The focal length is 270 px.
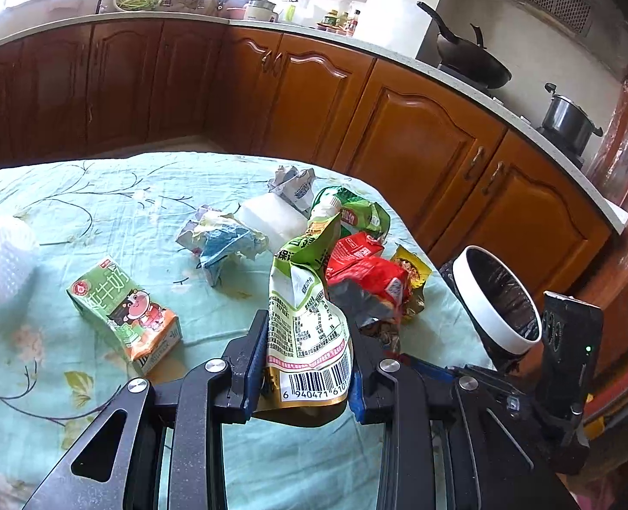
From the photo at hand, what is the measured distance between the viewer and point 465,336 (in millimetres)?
274

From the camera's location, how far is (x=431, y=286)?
31.3 cm

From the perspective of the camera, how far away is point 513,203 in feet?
1.908

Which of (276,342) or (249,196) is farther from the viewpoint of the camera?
(249,196)

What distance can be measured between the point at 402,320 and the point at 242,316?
6.36 inches

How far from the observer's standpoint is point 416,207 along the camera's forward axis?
787 millimetres

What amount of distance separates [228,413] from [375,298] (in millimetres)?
146

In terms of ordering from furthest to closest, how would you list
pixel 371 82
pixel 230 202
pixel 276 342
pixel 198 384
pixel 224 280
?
1. pixel 371 82
2. pixel 230 202
3. pixel 224 280
4. pixel 276 342
5. pixel 198 384

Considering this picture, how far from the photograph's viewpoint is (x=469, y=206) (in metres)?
0.674

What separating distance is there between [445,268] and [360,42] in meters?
0.756

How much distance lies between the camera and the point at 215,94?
1.174 metres

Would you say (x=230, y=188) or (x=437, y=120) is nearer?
(x=230, y=188)

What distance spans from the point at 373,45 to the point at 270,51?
0.492 m

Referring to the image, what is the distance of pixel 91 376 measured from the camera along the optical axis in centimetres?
12.1

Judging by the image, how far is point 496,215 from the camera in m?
0.628

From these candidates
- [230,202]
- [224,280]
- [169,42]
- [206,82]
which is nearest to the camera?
[224,280]

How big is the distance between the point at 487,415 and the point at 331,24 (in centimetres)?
169.5

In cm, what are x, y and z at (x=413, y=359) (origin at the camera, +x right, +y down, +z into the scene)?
(7.9, 8.3, 18.9)

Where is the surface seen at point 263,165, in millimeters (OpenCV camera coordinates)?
(-80, -144, 405)

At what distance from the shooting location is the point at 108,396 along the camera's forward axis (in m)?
0.119

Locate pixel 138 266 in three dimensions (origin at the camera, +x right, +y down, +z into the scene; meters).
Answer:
(-0.156, 0.011, 0.200)

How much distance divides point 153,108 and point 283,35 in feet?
2.419
